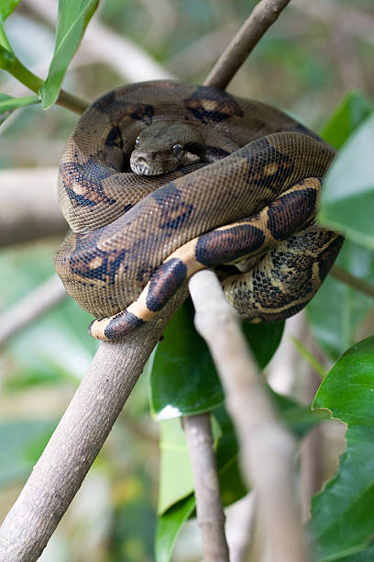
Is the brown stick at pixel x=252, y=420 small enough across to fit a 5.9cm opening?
yes
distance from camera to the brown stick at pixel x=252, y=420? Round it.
Roughly 53cm from the viewpoint.
